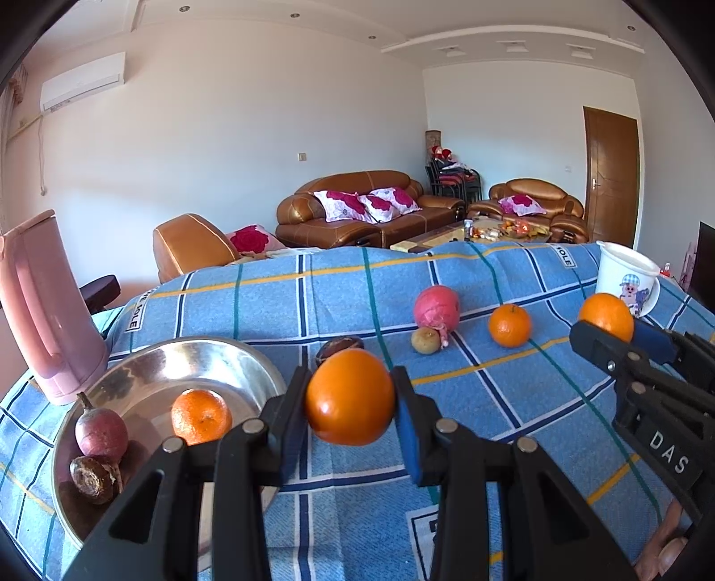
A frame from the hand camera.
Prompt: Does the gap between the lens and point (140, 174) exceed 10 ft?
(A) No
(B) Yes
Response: A

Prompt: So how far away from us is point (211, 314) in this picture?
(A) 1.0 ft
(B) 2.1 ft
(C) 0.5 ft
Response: A

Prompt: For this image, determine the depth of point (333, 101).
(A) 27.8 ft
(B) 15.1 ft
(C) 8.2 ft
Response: C

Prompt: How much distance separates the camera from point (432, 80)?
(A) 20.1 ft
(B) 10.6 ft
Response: B

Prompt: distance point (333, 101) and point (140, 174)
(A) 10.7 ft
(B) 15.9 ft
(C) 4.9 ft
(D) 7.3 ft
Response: D

